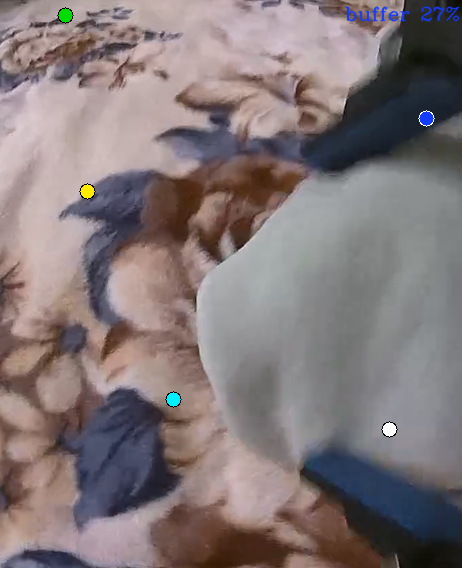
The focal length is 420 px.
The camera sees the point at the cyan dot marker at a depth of 145 millimetres.
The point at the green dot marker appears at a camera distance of 346 millimetres.
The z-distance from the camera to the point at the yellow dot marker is 198 millimetres.
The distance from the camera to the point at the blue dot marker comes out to 85 millimetres.
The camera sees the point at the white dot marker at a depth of 104 millimetres.
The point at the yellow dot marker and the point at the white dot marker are 171 millimetres apart.
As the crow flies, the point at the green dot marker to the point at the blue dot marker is 414 millimetres.
